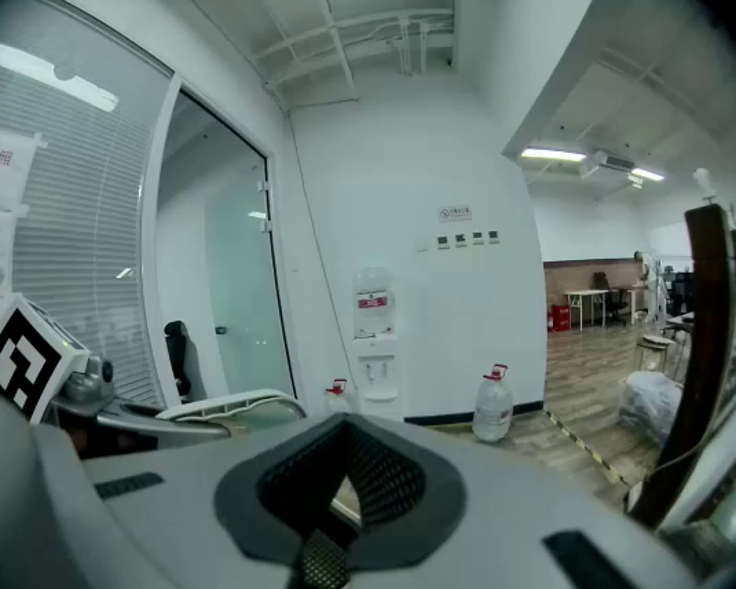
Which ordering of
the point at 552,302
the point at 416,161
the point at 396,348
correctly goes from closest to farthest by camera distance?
the point at 396,348 → the point at 416,161 → the point at 552,302

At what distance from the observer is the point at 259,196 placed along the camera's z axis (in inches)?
52.49

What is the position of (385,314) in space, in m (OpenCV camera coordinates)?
(0.114, 0.126, 1.307)

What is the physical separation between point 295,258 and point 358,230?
20.23 inches

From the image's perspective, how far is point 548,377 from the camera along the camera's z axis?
57.43 inches

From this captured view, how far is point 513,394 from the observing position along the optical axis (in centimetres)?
131.6

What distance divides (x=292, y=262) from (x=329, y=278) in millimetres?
301

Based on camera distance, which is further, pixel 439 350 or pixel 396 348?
pixel 439 350

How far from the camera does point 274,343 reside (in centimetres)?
134.7

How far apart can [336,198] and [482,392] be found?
1734 millimetres

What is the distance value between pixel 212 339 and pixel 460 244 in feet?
7.292

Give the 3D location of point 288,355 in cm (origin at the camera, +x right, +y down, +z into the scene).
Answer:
(-54.5, 41.4, 131.9)

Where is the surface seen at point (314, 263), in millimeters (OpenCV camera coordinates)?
(-404, -238, 1544)

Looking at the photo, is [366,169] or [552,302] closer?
[366,169]

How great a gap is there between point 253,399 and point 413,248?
55.31 inches

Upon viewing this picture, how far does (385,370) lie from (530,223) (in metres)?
1.467

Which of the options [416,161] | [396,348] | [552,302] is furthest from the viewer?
[552,302]

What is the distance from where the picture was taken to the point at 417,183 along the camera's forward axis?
1421mm

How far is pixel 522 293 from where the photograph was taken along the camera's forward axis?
51.49 inches

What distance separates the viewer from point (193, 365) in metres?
1.738

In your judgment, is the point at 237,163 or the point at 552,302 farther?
the point at 552,302

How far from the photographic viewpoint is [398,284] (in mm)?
1457

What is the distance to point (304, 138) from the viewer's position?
1547 millimetres
